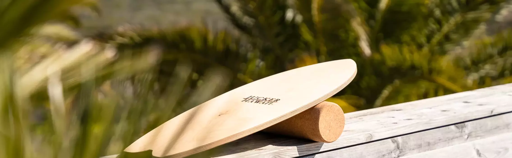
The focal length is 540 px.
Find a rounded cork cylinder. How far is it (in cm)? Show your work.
Position in the image: (313, 124)
Edge pixels: (263, 131), (344, 119)
Size in the image = √((344 − 263)² + (131 − 119)²) = 82 px
Physical size ≈ 26.0 cm
Depth = focal length × physical size / size in the image = 540 × 26.0 / 82 = 171.2 cm
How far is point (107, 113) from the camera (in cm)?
99.2
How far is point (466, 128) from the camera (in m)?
2.17
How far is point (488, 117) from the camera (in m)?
2.25
